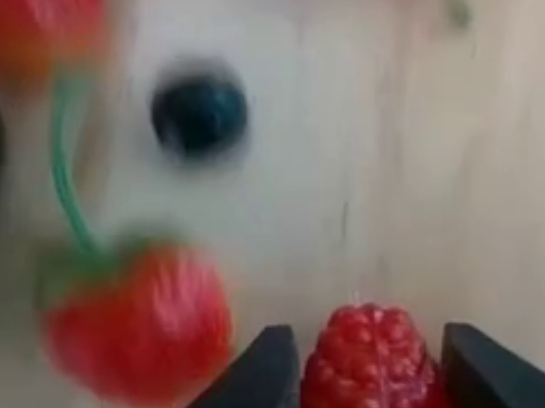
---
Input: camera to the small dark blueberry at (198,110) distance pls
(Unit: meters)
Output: 0.115 m
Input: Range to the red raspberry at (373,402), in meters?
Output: 0.094 m
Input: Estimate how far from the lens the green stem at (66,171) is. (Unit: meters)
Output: 0.122 m
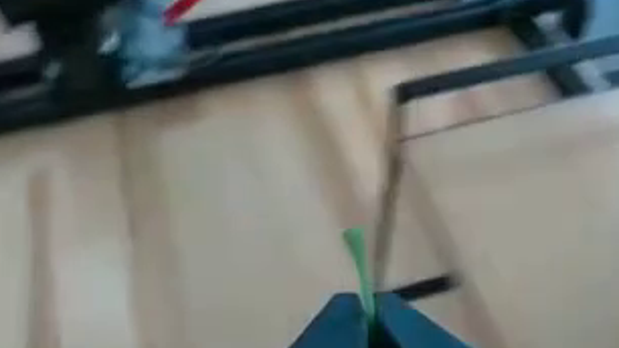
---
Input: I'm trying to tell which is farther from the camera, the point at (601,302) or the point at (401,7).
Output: the point at (401,7)
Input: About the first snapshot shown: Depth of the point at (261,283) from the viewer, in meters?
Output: 0.117 m
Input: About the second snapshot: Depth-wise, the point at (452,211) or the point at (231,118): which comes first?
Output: the point at (452,211)
